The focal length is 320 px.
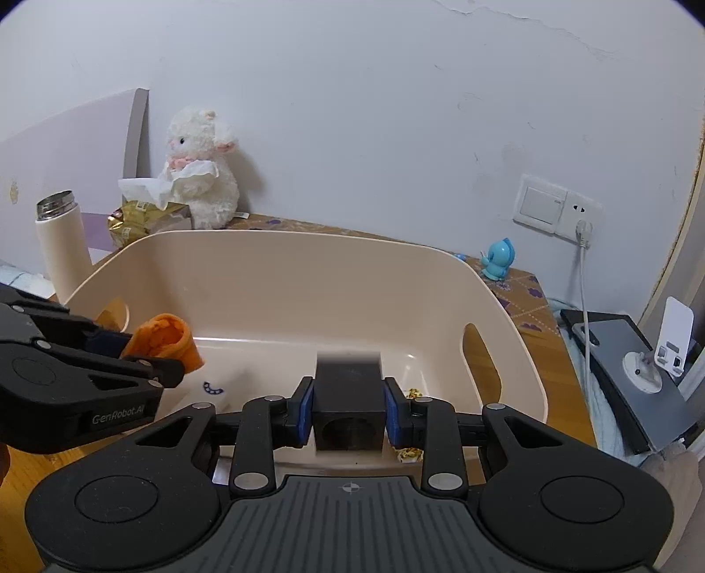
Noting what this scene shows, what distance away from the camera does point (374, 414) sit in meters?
0.119

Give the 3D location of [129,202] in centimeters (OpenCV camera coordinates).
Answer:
(-38.6, -18.7, 46.1)

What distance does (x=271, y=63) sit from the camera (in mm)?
454

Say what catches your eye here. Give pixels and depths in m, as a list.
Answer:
- wall socket (554, 212): 0.482 m
- basket (308, 264): 0.286 m
- black cube (349, 406): 0.121 m

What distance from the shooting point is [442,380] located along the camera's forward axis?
27.8cm

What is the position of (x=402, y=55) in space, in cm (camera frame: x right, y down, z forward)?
(8.3, -40.8, 40.9)

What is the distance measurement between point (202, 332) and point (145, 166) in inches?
22.66

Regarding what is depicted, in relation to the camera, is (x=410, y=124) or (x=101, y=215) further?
(x=101, y=215)

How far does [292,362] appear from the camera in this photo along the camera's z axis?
306 millimetres

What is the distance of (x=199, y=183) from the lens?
48.4cm

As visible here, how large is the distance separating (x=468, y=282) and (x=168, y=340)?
22.6 centimetres

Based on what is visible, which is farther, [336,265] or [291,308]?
[291,308]

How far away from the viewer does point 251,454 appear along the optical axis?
6.7 cm

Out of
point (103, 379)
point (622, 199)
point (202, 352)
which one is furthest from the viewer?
point (622, 199)

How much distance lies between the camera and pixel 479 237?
0.552m

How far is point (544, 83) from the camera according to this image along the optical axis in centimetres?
36.9

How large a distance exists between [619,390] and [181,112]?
857mm

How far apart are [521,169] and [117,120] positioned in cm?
82.6
